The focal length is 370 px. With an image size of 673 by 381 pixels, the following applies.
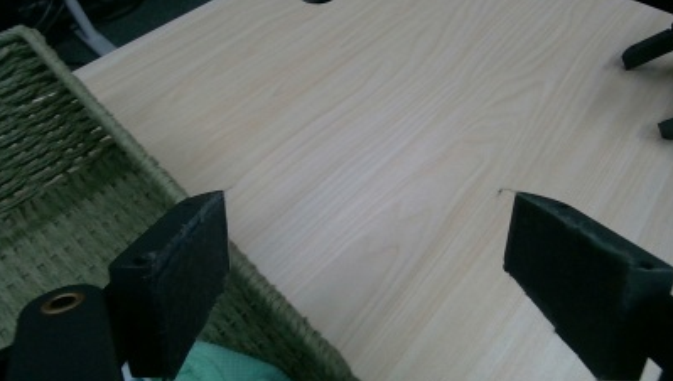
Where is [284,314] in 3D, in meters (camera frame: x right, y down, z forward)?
(-0.019, 0.044, 0.130)

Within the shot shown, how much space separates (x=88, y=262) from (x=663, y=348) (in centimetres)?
30.5

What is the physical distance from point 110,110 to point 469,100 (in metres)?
0.34

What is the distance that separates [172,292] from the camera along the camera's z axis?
0.07 meters

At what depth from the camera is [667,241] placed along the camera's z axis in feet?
0.90

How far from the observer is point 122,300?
0.06 m

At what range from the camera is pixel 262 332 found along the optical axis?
23.4 cm

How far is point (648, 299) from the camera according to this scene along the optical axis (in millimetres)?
63

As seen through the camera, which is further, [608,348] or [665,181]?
[665,181]

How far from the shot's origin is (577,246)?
7.4 cm

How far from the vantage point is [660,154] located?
1.040ft

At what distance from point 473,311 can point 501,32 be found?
1.050ft

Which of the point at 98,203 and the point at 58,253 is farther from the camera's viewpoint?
the point at 98,203

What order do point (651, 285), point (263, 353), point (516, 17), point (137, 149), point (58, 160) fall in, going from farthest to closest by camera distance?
point (516, 17)
point (58, 160)
point (263, 353)
point (137, 149)
point (651, 285)

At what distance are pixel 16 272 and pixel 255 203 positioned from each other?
172 mm

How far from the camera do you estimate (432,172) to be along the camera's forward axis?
0.30m

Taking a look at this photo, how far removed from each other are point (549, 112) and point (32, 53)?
410 millimetres

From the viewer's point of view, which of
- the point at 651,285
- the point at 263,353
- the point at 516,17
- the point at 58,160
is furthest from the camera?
the point at 516,17

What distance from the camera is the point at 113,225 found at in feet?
0.90

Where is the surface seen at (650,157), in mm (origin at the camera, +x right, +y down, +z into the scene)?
(272, -29, 315)

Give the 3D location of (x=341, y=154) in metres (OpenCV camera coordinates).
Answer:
(0.004, -0.031, 0.316)

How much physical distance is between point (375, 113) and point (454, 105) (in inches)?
3.03
